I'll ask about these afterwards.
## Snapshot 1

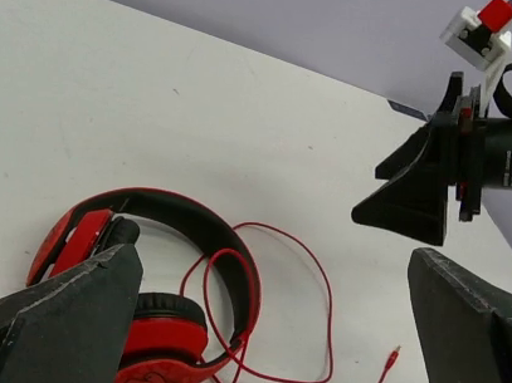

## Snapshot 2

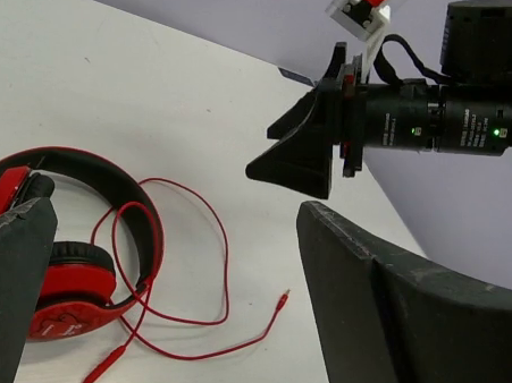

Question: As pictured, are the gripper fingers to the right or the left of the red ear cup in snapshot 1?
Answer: Right.

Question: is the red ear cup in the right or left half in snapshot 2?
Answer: Left.

